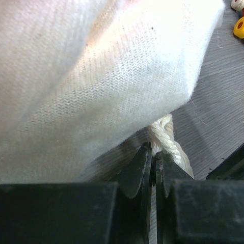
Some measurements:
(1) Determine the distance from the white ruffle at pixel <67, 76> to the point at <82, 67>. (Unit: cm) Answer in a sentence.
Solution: The actual distance between the white ruffle at pixel <67, 76> and the point at <82, 67> is close to 0.5 cm.
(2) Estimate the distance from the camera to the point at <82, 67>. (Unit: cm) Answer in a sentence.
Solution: In camera coordinates, the point at <82, 67> has a depth of 6.5 cm.
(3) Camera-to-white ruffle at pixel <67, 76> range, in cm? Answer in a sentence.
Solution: In camera coordinates, the white ruffle at pixel <67, 76> has a depth of 6.6 cm.
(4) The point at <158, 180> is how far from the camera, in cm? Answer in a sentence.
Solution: Relative to the camera, the point at <158, 180> sits at a depth of 8.5 cm.
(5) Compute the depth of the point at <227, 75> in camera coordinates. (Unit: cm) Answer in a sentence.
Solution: The camera's distance to the point at <227, 75> comes out to 24.9 cm.
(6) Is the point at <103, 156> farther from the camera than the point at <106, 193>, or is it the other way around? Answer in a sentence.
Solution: Of the two, the point at <103, 156> and the point at <106, 193>, the farther is the point at <103, 156>.
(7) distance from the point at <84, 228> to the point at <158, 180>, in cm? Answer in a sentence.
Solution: In the real scene, the point at <84, 228> and the point at <158, 180> are separated by 5.8 cm, point to point.
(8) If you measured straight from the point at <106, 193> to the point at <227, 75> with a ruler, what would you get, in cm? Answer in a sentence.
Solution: The segment joining the point at <106, 193> and the point at <227, 75> has a length of 26.0 cm.
